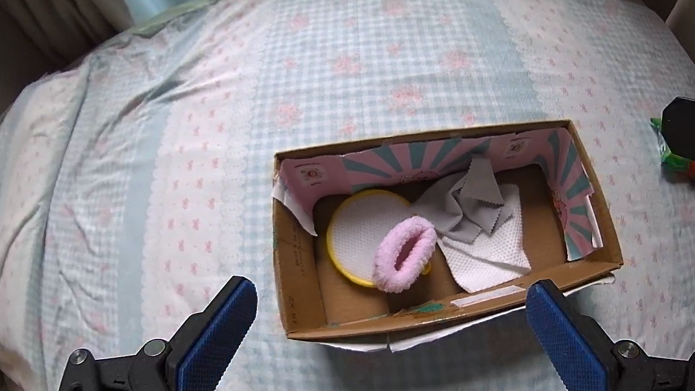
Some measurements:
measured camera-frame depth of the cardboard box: 31.5 cm
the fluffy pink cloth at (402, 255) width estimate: 4.6 cm
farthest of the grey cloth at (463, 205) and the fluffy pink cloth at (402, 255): The grey cloth
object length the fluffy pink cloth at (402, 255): 8.0 cm
